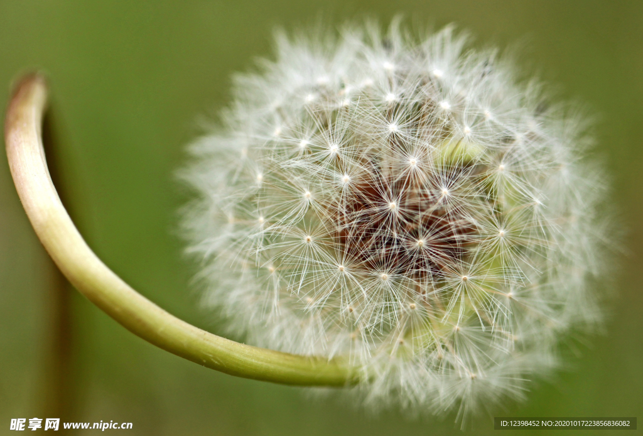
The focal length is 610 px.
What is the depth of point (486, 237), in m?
0.072
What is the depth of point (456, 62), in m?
0.084
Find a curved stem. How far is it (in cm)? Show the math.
Position in the image: (120, 291)
Edge pixels: (4, 134), (349, 383)
Size in pixels = sqrt((349 - 4)**2 + (383 - 134)**2) = 425 px
Physical size ~ 4.2 cm
Depth = focal length * physical size / size in pixels = 610 * 4.2 / 425 = 6.0 cm
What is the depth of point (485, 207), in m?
0.072
